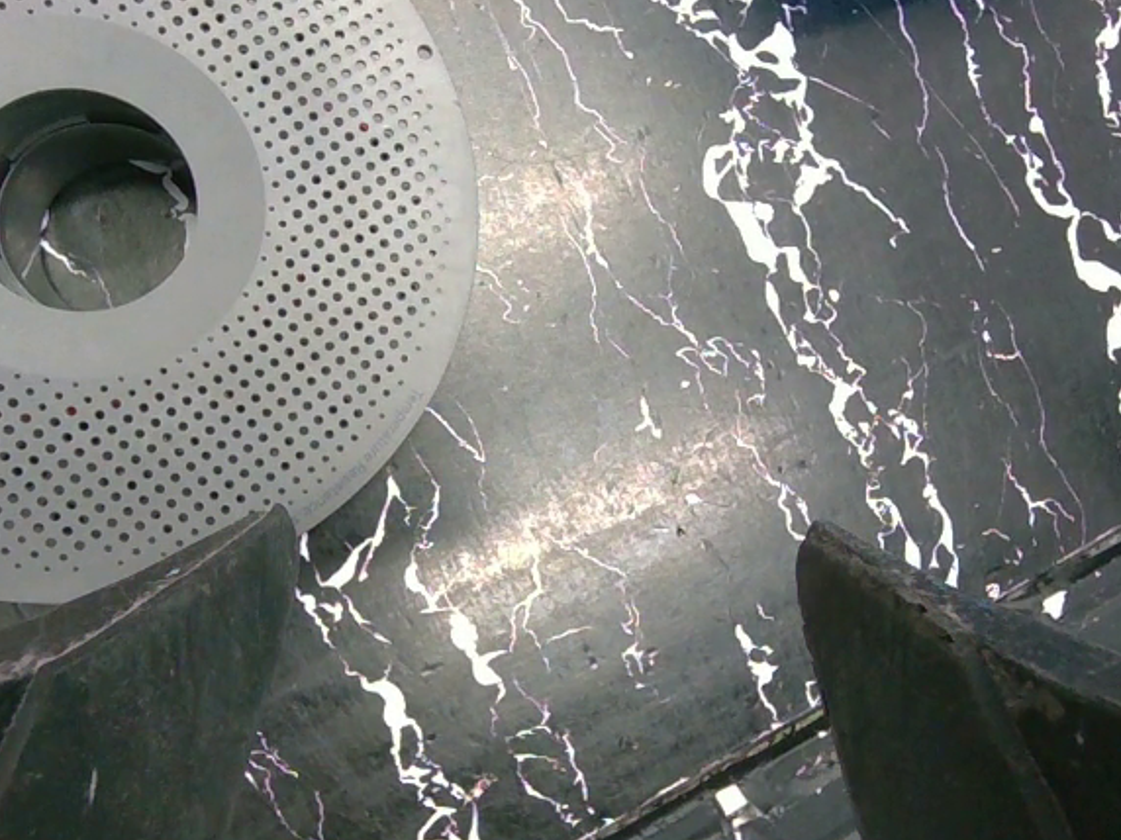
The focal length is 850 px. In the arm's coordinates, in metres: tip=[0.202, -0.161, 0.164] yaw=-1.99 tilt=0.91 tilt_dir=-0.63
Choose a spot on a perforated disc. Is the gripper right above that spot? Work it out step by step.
Perforated disc: at (326, 243)
Spot straight below the gripper: (431, 480)
Offset right in the picture ≈ -0.036 m
Offset up in the picture ≈ 0.065 m
Picture right, in the arm's axes = (cos(yaw), sin(yaw)) = (cos(-1.99), sin(-1.99)) = (-0.407, -0.913)
Picture up, in the arm's axes = (-sin(yaw), cos(yaw)) = (0.913, -0.407)
Move = offset right × picture right + offset up × picture up = -0.036 × (-0.407, -0.913) + 0.065 × (0.913, -0.407) = (0.074, 0.006) m
Target = tip + move = (0.202, -0.161) + (0.074, 0.006) = (0.276, -0.155) m
Length of the move = √(0.074² + 0.006²) = 0.074 m
Lined up (within 0.02 m)? 0.074 ≥ 0.02, so no
